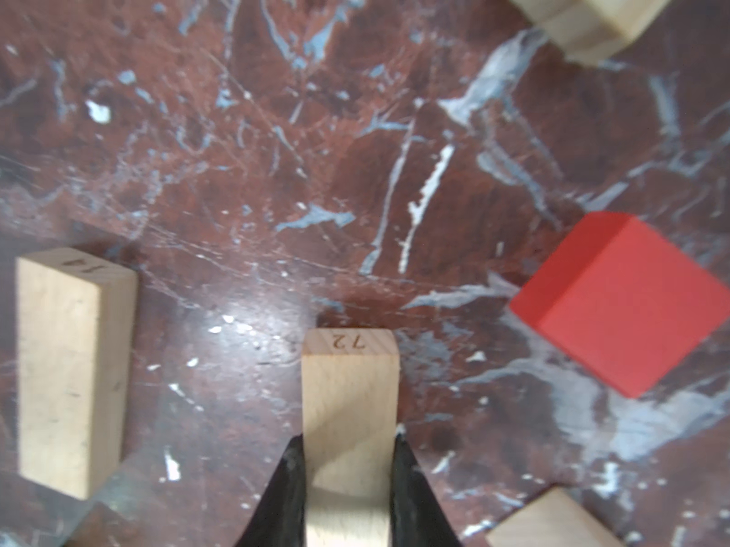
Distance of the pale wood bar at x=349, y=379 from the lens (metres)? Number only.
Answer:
0.078
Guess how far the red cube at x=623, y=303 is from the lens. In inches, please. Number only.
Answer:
2.8
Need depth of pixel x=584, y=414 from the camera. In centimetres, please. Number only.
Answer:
9.6
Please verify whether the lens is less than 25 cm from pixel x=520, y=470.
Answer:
Yes.
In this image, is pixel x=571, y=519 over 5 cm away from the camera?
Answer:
Yes.
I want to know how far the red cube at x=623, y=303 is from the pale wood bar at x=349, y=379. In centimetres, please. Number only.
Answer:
6.4
